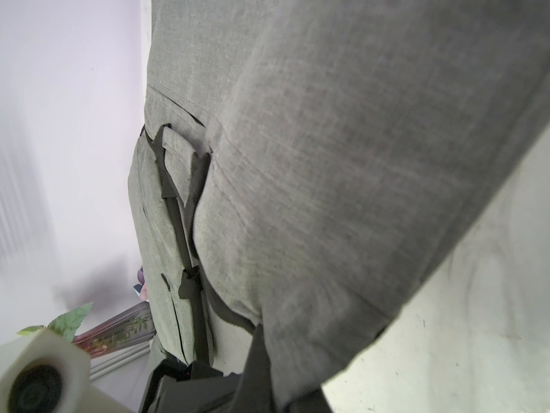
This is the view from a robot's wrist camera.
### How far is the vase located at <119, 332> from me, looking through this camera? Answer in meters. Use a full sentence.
The z-distance from the camera to the vase located at <119, 332> is 0.640 metres.

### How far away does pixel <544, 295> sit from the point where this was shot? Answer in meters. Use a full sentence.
Relative to the camera, pixel <544, 295> sits at a depth of 0.094 metres.

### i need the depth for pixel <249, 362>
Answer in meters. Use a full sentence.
From where the picture was taken, pixel <249, 362> is about 0.073 metres away.

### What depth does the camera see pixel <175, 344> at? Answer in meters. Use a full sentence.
The distance between the lens and pixel <175, 344> is 0.410 metres.

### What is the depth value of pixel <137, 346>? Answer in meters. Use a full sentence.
The photo places pixel <137, 346> at a depth of 0.659 metres.

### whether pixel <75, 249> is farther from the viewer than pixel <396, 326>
Yes.

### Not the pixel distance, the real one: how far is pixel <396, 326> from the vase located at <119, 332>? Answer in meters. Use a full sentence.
The vase located at <119, 332> lies at a distance from pixel <396, 326> of about 0.750 metres.

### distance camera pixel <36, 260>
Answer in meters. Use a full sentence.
Pixel <36, 260> appears at a camera distance of 0.555 metres.

